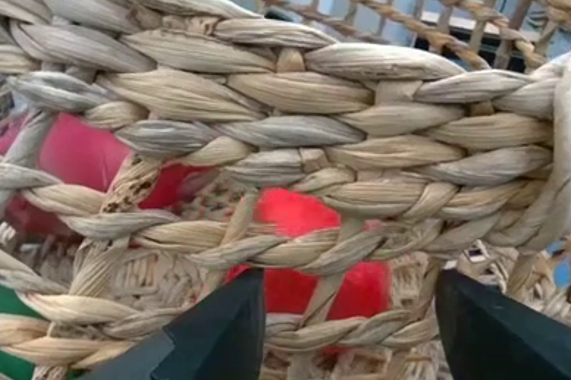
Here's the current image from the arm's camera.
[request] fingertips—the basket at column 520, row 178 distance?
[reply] 4.6 centimetres.
